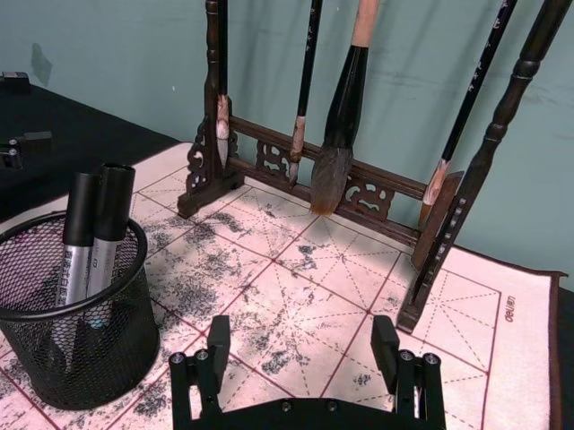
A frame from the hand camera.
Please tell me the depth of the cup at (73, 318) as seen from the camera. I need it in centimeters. Somewhere near 18.0 cm.
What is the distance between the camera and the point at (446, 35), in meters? Maybe 0.320 m.
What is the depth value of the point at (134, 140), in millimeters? Roughly 525 mm from the viewpoint.
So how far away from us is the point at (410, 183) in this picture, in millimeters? Around 284 mm.
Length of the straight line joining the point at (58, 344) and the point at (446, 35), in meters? About 0.380 m apart.
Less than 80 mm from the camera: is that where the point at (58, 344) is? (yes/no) No.
